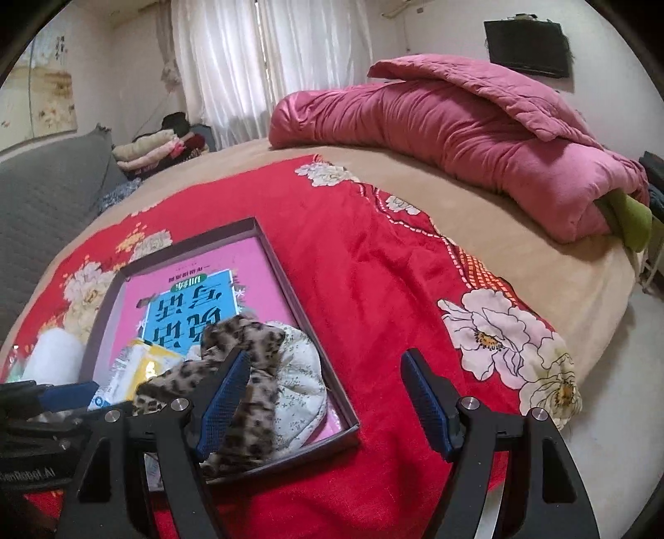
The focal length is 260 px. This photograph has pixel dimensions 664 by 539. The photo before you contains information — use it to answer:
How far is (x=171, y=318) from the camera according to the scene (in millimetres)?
233

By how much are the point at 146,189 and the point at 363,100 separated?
1079 millimetres

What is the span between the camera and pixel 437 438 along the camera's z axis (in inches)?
2.61

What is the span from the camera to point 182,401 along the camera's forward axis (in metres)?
0.070

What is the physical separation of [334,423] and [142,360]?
0.141 meters

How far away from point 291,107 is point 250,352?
108.7 cm

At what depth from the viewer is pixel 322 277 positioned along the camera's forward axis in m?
0.250

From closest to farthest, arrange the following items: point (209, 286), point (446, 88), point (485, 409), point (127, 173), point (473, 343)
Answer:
point (485, 409), point (473, 343), point (209, 286), point (446, 88), point (127, 173)

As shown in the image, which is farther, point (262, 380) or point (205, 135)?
point (205, 135)

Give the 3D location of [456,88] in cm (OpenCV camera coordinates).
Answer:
(28.4, -43.1, 38.5)

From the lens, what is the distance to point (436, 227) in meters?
0.307

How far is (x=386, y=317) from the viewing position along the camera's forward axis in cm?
20.0

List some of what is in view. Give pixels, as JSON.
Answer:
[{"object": "leopard scrunchie", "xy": [245, 344]}]

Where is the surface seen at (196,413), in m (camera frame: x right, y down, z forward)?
(-0.042, 0.042, 0.068)

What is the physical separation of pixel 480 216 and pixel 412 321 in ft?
0.831

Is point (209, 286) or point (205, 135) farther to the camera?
point (205, 135)

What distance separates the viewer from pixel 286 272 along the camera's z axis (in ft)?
0.881

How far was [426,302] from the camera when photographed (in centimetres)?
19.7
